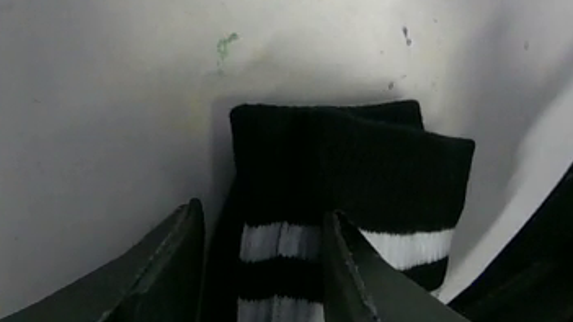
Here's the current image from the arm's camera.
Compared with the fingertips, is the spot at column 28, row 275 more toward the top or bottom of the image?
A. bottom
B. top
A
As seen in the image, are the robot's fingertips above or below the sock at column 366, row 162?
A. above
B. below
B
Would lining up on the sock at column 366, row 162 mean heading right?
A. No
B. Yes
B
